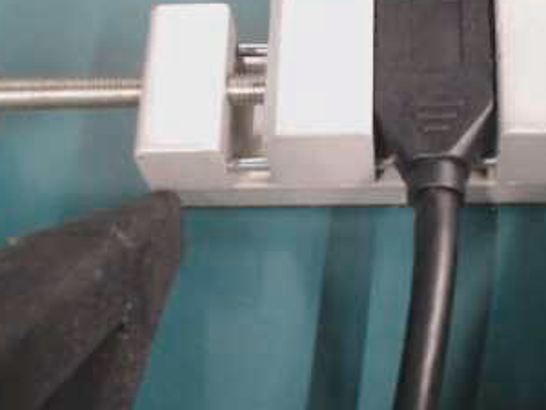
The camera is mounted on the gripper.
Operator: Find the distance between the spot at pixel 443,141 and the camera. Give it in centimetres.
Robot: ~15.3cm.
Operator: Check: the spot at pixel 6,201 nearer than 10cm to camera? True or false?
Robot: False.
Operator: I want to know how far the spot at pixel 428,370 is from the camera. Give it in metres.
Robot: ~0.145m.
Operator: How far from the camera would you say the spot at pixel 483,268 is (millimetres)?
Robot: ~155mm.
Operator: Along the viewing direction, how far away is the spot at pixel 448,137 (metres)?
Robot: ~0.153m.
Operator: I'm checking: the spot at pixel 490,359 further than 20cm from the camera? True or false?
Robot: False.
